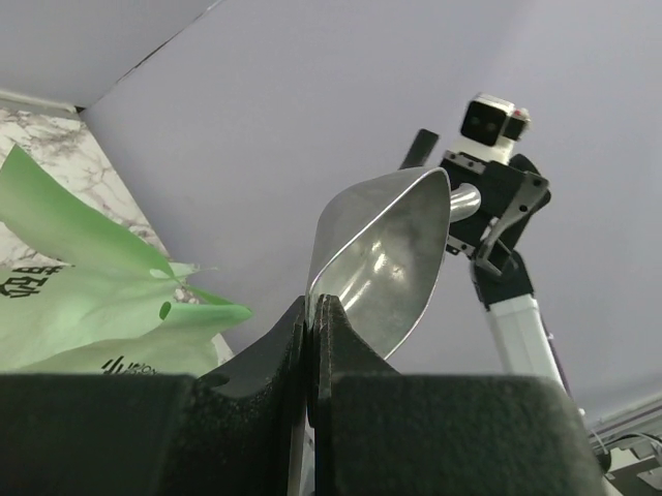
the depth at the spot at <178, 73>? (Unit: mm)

754 mm

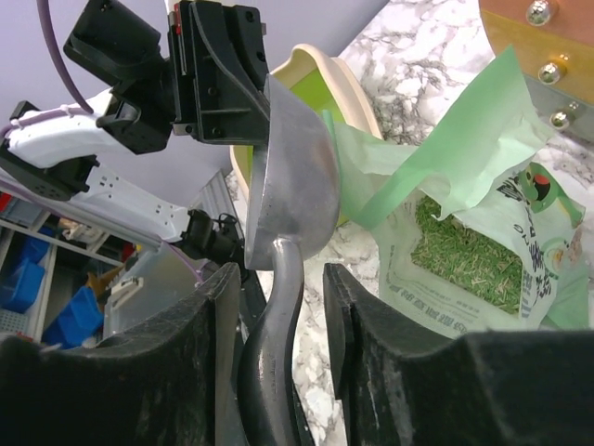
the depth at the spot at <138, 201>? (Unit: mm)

641 mm

